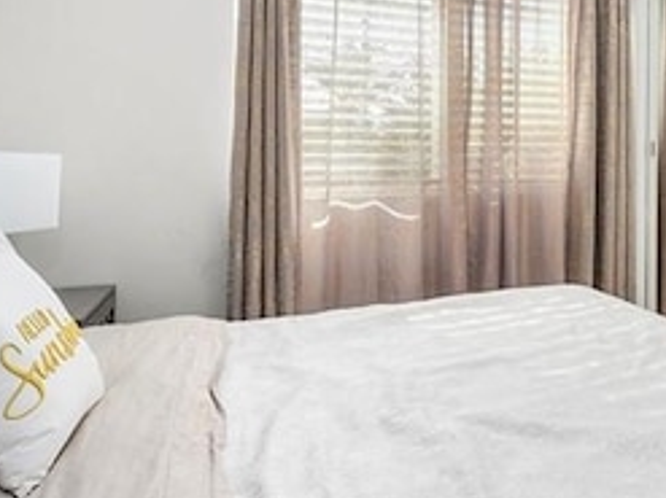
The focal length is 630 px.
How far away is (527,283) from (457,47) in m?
1.26

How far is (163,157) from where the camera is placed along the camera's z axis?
9.78 feet

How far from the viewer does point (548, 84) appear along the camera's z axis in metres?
3.06

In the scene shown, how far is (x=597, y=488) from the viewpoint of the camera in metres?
1.01

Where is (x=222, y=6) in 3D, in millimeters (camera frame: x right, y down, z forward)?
(-452, -1088, 2894)

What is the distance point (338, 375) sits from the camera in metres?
1.65

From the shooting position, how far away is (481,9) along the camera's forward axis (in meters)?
2.92

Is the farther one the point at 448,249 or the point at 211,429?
the point at 448,249

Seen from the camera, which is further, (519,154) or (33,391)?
(519,154)

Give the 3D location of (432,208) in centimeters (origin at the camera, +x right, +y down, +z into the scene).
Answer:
(51, -21, 308)

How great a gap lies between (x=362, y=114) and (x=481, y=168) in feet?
2.10

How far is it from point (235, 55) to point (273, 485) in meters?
2.13

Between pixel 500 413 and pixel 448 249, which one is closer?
pixel 500 413

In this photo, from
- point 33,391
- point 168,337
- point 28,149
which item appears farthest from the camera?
point 28,149

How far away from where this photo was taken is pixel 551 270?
3.16m

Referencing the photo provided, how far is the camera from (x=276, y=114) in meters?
2.86

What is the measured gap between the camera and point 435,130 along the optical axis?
300 cm

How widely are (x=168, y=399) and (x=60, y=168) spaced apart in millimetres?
1479

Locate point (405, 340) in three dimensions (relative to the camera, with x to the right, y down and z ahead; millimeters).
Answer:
(232, 250, 1878)

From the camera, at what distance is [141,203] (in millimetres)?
3000

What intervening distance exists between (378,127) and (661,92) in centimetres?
163

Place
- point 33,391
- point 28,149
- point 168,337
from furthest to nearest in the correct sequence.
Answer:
point 28,149, point 168,337, point 33,391

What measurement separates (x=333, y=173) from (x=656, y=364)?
5.99 feet
